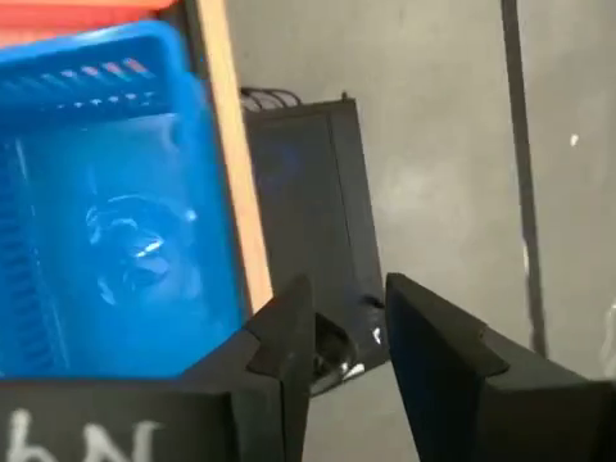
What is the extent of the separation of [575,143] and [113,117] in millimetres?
1649

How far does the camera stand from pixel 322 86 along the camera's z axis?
1086 millimetres

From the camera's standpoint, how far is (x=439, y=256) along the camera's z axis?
1.247 m

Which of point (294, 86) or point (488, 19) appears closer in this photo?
point (294, 86)

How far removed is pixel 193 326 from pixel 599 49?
5.960 feet

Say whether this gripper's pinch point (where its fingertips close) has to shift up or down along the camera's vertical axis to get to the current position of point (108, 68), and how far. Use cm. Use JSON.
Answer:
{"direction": "up", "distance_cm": 8.3}

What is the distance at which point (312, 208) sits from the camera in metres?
0.636

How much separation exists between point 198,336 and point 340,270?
45.1cm

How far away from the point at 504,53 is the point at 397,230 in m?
0.692

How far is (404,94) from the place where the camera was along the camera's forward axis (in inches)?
46.66

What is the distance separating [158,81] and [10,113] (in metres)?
0.069

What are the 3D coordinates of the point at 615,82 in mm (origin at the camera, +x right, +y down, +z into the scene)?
(1122, -542, 1522)

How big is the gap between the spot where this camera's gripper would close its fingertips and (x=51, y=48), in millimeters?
135

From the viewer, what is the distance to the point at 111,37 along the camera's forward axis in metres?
0.145

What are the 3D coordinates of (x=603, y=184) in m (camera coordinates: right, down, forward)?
(1.084, -0.172, 1.528)

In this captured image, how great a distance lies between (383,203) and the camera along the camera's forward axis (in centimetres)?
116.9

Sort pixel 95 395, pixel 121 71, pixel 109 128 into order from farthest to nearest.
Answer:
pixel 109 128
pixel 121 71
pixel 95 395

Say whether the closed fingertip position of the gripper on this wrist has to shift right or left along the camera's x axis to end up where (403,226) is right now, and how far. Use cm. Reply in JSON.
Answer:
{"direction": "right", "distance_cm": 26.4}

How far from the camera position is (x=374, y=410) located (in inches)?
44.57

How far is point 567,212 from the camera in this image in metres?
1.459

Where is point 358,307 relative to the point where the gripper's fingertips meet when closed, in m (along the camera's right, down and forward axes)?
(0.073, 0.105, 0.568)

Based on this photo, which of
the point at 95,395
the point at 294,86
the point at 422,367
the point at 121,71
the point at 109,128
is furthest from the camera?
the point at 294,86

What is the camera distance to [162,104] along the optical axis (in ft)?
0.664

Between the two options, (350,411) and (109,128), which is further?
(350,411)

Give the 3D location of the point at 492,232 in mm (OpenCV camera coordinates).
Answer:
(584, 6, 1326)

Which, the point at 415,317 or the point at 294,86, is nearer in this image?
the point at 415,317

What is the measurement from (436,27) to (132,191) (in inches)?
49.35
